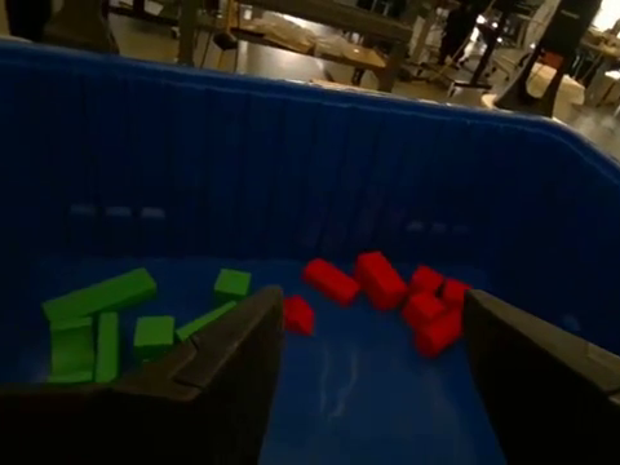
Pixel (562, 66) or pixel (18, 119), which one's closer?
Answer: Pixel (18, 119)
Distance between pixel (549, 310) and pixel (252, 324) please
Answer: 44.2 cm
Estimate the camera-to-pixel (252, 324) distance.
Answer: 8.1 cm
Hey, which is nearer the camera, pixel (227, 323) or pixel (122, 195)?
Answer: Pixel (227, 323)
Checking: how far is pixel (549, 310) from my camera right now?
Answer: 43.0 cm
